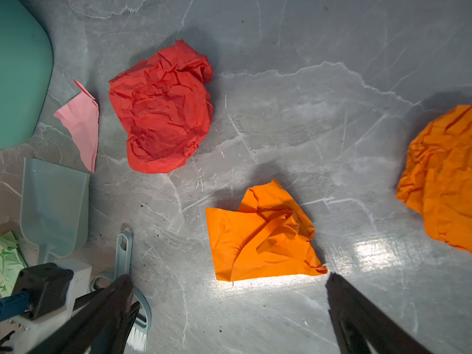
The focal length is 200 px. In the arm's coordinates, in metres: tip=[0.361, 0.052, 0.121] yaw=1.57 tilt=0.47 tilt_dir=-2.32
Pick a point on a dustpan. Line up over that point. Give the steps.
Dustpan: at (54, 213)
Spot straight below the gripper: (262, 214)
Offset right in the picture ≈ -0.325 m
Offset up in the picture ≈ -0.042 m
Picture right, in the arm's axes = (cos(yaw), sin(yaw)) = (cos(1.57), sin(1.57)) = (0.001, 1.000)
Picture up, in the arm's axes = (-sin(yaw), cos(yaw)) = (-1.000, 0.001)
Move = offset right × picture right + offset up × picture up = -0.325 × (0.001, 1.000) + (-0.042) × (-1.000, 0.001) = (0.042, -0.325) m
New position = tip + move = (0.361, 0.052) + (0.042, -0.325) = (0.403, -0.273) m
Distance to move = √(0.042² + (-0.325)²) = 0.328 m
Already lined up (within 0.02 m)? 0.328 ≥ 0.02, so no
